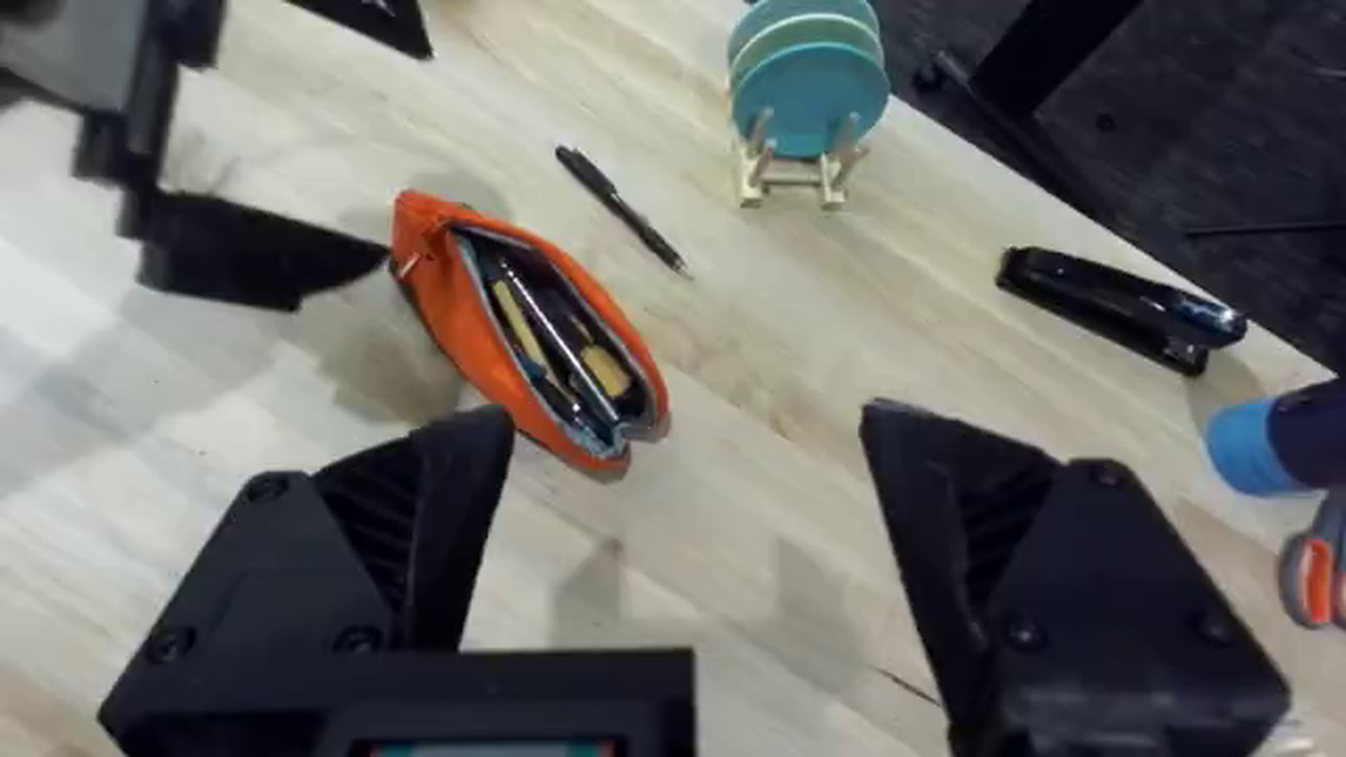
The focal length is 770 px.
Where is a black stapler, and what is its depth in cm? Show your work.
Position in the image: (1113, 310)
Endpoints: (1009, 248), (1221, 347)
Span in pixels = sqrt((1221 - 1009)**2 + (347 - 248)**2) = 234 px
Actual span ~ 17.2 cm
Distance from the camera = focal length * actual span / span in pixels = 770 * 17.2 / 234 = 56.6 cm
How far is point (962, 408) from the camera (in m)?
0.591
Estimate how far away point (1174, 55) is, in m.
1.862
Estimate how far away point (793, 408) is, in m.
0.571
